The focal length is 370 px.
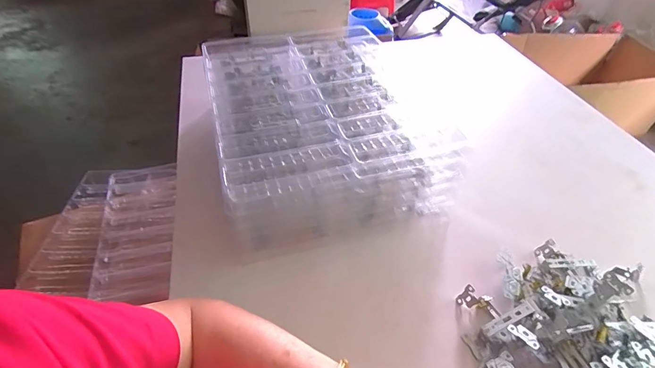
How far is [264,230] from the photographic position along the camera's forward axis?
503 millimetres

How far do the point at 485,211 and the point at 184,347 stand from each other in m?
0.51

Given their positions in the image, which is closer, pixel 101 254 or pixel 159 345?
pixel 159 345

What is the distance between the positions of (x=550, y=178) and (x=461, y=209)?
198 mm

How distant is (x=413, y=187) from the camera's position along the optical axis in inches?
21.82

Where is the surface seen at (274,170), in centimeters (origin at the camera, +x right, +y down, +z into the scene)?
(-7.3, -1.9, 51.6)

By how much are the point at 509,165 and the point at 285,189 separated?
0.46 m

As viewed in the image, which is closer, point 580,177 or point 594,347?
point 594,347

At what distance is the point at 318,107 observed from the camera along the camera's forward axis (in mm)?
590

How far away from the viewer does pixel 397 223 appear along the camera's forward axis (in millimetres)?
584

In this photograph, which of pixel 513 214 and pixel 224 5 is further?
pixel 224 5

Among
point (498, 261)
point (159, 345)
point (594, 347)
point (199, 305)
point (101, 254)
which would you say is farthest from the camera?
point (101, 254)

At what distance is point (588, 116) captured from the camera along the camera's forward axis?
78.8 cm

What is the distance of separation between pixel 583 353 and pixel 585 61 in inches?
89.87

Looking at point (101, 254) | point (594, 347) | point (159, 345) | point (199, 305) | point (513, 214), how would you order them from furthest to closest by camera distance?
1. point (101, 254)
2. point (513, 214)
3. point (594, 347)
4. point (199, 305)
5. point (159, 345)

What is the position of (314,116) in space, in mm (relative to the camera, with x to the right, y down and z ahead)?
(-22, -109, 601)

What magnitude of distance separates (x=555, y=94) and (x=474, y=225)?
0.46 m

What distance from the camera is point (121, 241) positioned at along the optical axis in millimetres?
826

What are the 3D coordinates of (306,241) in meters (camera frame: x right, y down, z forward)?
(-0.031, 0.083, 0.541)

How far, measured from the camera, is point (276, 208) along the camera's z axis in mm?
488

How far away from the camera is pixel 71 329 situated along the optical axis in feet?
0.84

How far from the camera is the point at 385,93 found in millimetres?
633

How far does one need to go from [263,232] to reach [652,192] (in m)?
0.69
